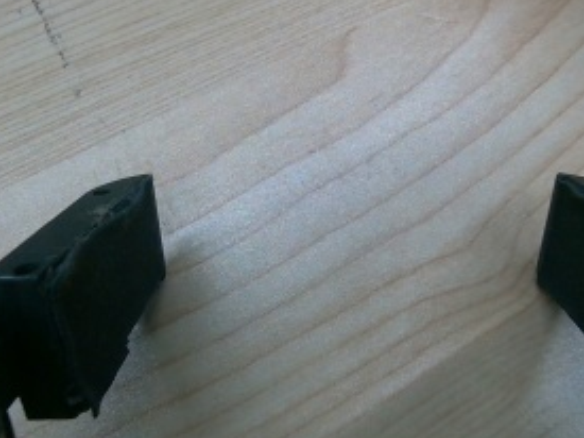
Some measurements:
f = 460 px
Between the surface at <86, 234> and the surface at <408, 113>, the lens is nearest to the surface at <86, 234>.
The camera sees the surface at <126, 381> at a depth of 93 millimetres.
The camera sees the surface at <37, 66> at a depth of 126 millimetres.
From the look of it, the surface at <179, 330> is 97 millimetres from the camera.
